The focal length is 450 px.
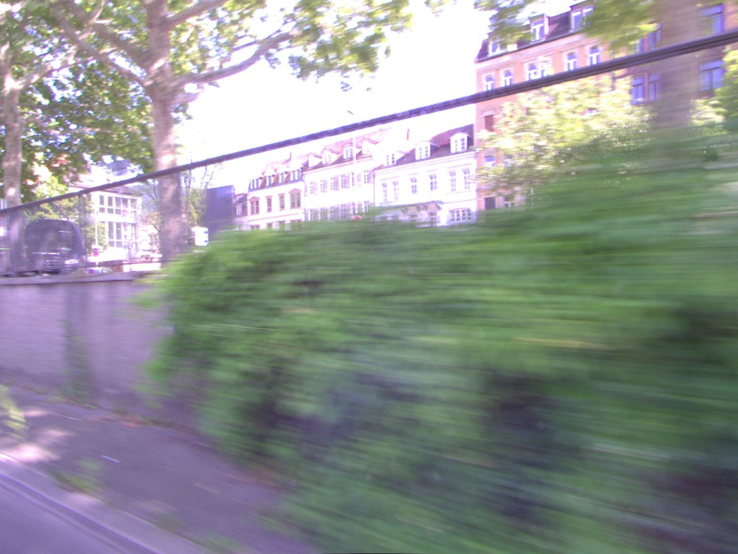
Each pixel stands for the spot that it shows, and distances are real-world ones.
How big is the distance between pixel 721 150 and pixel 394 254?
5.58ft

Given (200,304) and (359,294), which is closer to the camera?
(359,294)

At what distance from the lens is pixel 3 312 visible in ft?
21.4

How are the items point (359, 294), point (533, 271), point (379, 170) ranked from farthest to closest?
1. point (379, 170)
2. point (359, 294)
3. point (533, 271)

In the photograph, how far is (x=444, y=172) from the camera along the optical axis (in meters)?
3.01

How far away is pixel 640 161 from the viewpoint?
90.9 inches

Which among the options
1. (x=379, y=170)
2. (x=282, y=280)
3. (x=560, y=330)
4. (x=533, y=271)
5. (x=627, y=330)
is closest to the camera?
(x=627, y=330)

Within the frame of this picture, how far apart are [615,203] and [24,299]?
709 cm

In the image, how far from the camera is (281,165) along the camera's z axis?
3814mm

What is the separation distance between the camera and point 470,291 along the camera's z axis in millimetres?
2414

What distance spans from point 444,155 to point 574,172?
886 millimetres

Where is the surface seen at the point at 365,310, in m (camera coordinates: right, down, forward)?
(-0.02, 0.18, 2.56)

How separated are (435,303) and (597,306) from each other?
803 mm

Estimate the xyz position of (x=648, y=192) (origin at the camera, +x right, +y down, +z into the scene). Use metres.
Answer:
(1.35, -0.39, 2.19)

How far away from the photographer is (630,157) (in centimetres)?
238

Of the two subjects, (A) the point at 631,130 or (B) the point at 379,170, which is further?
(B) the point at 379,170

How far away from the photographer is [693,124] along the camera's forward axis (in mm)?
2346

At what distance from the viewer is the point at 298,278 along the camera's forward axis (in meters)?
3.03

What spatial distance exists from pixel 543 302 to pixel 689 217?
0.68 meters

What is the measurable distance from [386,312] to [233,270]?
125 cm

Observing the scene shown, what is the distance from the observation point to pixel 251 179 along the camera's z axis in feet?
13.3

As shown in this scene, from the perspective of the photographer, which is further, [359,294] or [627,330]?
[359,294]

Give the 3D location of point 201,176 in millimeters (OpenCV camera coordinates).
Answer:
(-1608, -922, 4369)
